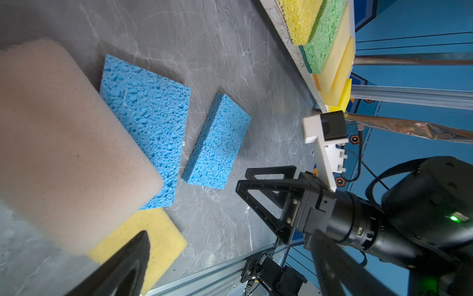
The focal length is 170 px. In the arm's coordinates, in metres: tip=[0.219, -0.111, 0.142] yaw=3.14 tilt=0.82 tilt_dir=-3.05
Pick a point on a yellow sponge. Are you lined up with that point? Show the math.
Yellow sponge: at (168, 243)
Going straight down, the gripper lands at: (166, 186)
Offset right in the image ~ 0.008 m
Offset up in the image ~ -0.105 m
Image right, in the arm's axes = (cos(yaw), sin(yaw)) = (cos(3.14), sin(3.14)) = (-1.000, 0.002)
Image up, in the arm's axes = (-sin(yaw), cos(yaw)) = (-0.002, -1.000)
Move = offset right * image right + offset up * image up = 0.008 * (-1.000, 0.002) + (-0.105) * (-0.002, -1.000) = (-0.008, 0.105) m
New position = tip + move = (0.219, -0.111) + (-0.008, 0.105) = (0.211, -0.006) m
Length of the move = sqrt((-0.008)**2 + 0.105**2) = 0.105 m
Lined up (within 0.02 m)? 0.105 >= 0.02, so no
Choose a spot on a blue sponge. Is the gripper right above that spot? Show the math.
Blue sponge: at (209, 165)
Going straight down, the gripper lands at: (166, 186)
Offset right in the image ~ 0.083 m
Offset up in the image ~ -0.033 m (measured parallel to the ground, though from here the point appears above the landing spot)
Image right, in the arm's axes = (cos(yaw), sin(yaw)) = (cos(3.14), sin(3.14)) = (-1.000, 0.002)
Image up, in the arm's axes = (-sin(yaw), cos(yaw)) = (-0.002, -1.000)
Move = offset right * image right + offset up * image up = 0.083 * (-1.000, 0.002) + (-0.033) * (-0.002, -1.000) = (-0.083, 0.033) m
New position = tip + move = (0.219, -0.111) + (-0.083, 0.033) = (0.136, -0.078) m
Length of the move = sqrt((-0.083)**2 + 0.033**2) = 0.089 m
Lined up (within 0.02 m)? 0.089 >= 0.02, so no
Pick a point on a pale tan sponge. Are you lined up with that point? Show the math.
Pale tan sponge: at (79, 177)
Going straight down, the gripper lands at: (166, 186)
Offset right in the image ~ -0.047 m
Offset up in the image ~ 0.025 m
Image right, in the arm's axes = (cos(yaw), sin(yaw)) = (cos(3.14), sin(3.14)) = (-1.000, 0.002)
Image up, in the arm's axes = (-sin(yaw), cos(yaw)) = (-0.002, -1.000)
Move = offset right * image right + offset up * image up = -0.047 * (-1.000, 0.002) + 0.025 * (-0.002, -1.000) = (0.047, -0.025) m
New position = tip + move = (0.219, -0.111) + (0.047, -0.025) = (0.266, -0.136) m
Length of the move = sqrt(0.047**2 + (-0.025)**2) = 0.053 m
Lined up (within 0.02 m)? 0.053 >= 0.02, so no
